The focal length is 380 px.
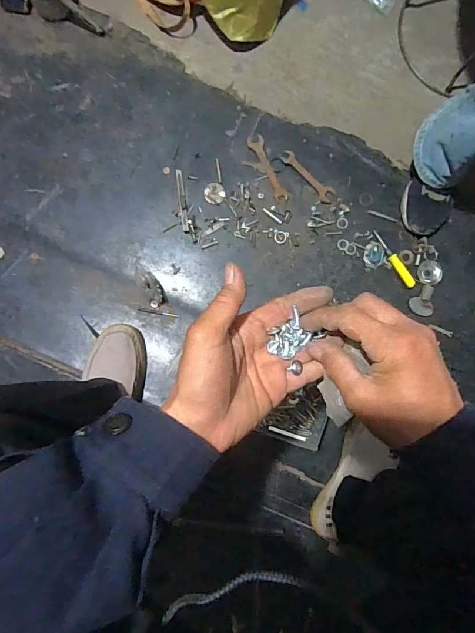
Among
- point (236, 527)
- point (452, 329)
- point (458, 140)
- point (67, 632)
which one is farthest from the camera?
point (452, 329)

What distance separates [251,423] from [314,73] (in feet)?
2.36

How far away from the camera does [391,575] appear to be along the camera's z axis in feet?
1.39

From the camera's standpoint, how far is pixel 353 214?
725mm

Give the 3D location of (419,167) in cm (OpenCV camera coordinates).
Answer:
(32.4, -26.3, 67.1)

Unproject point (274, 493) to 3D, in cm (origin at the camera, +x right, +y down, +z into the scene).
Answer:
(6.7, 30.9, 66.4)

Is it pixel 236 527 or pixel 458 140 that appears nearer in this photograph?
pixel 458 140

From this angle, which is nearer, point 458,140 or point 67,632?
point 67,632

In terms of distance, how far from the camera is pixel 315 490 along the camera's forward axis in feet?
2.20

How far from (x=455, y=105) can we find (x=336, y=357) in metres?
0.54

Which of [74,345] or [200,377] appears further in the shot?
[74,345]

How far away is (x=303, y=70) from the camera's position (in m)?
0.74

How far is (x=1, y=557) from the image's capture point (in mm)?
205

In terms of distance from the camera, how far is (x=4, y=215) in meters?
0.68

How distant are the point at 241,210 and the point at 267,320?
436mm

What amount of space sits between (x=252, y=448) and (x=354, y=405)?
436mm

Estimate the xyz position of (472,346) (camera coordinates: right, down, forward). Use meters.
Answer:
(0.454, 0.058, 0.723)

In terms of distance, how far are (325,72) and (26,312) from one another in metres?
0.71

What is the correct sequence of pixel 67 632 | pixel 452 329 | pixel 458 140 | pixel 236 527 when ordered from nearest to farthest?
pixel 67 632 < pixel 458 140 < pixel 236 527 < pixel 452 329

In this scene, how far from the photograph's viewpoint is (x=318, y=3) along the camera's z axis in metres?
0.74

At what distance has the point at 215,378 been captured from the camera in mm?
266

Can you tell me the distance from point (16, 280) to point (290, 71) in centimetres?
63.3

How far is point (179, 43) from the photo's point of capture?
721 mm
